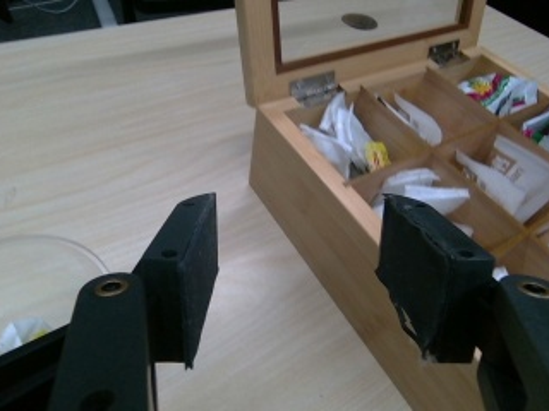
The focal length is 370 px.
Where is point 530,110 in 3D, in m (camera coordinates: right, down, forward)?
(0.191, -0.071, 0.278)

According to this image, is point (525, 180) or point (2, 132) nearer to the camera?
point (525, 180)

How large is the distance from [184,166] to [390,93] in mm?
171

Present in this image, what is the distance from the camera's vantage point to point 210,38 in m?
0.434

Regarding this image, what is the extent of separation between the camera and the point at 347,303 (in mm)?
227

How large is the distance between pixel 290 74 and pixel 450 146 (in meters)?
0.114

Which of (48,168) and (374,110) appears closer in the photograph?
(374,110)

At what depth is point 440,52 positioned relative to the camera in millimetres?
309

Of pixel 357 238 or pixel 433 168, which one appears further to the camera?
pixel 433 168

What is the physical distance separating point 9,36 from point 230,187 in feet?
5.793

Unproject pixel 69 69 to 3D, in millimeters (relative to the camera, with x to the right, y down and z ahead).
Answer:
(-206, -137, 368)

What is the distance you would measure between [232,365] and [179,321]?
0.152m

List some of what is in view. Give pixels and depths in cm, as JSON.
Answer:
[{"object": "box wall", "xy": [309, 223], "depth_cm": 23.3}]

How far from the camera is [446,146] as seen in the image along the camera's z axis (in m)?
0.241

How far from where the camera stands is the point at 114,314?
61mm

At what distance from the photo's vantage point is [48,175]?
281 millimetres

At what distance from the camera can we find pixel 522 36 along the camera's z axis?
52.7 centimetres

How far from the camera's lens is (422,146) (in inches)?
9.35
